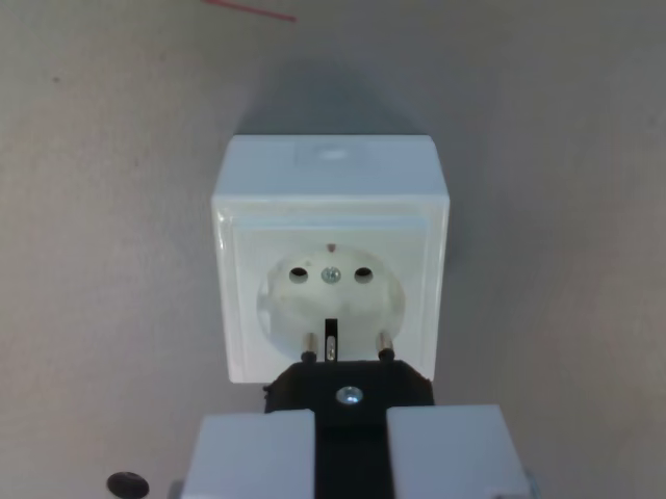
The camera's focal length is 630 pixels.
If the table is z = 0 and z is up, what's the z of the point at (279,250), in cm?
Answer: 5.0
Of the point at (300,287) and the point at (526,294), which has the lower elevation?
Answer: point at (526,294)
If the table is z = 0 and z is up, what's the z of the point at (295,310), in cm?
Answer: 3.7
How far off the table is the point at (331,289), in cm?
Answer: 3.4
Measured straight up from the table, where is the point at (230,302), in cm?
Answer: 4.9
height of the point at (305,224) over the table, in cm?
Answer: 5.0
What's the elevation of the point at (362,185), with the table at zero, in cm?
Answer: 4.0
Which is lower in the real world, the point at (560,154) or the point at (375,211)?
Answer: point at (560,154)
